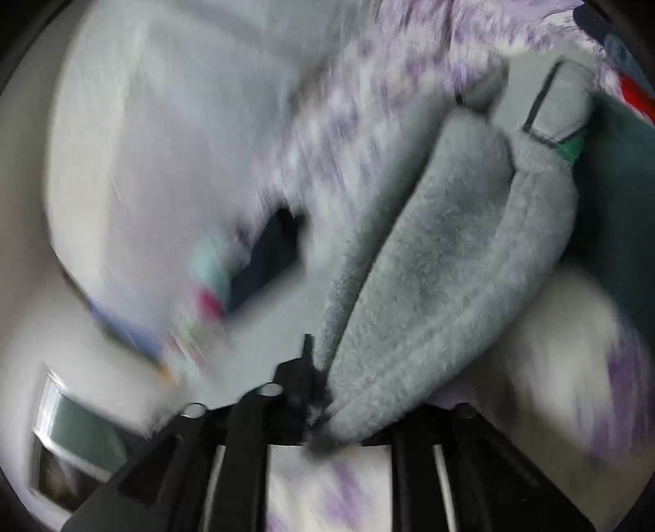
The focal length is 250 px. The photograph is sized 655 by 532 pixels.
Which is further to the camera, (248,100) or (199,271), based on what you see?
(199,271)

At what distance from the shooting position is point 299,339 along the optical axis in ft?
0.78

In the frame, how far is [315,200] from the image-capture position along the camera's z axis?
38.0cm

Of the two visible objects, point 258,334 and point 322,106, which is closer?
point 258,334

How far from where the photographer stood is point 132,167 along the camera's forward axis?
58.8 cm

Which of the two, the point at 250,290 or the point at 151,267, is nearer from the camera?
the point at 250,290

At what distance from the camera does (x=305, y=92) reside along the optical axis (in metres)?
0.47

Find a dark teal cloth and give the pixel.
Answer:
[614,197]

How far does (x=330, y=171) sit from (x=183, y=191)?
0.59 m

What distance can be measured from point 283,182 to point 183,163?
0.39 m

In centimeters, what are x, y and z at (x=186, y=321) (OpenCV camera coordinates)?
(-37.8, 11.4, 58.3)

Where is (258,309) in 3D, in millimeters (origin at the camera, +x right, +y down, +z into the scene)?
(-111, 47, 380)

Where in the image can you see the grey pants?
(442,262)

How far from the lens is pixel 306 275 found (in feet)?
0.96

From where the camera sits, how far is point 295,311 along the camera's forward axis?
0.899 feet

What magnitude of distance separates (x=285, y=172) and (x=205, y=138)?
0.29m

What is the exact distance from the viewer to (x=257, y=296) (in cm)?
39.1

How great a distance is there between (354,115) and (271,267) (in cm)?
28.5

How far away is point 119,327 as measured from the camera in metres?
1.39
